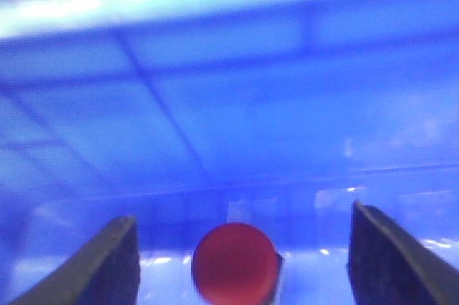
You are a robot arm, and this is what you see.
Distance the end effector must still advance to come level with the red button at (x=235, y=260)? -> 7.0cm
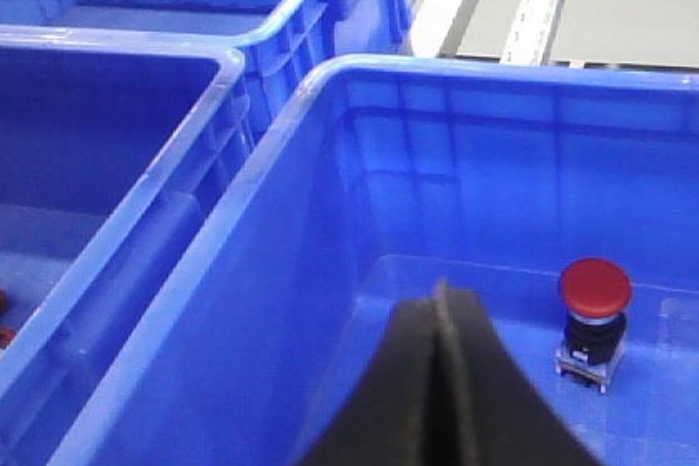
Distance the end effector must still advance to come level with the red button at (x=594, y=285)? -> 29.0cm
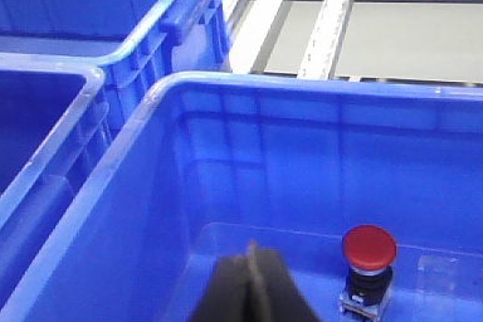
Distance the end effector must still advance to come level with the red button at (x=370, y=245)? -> 29.0cm
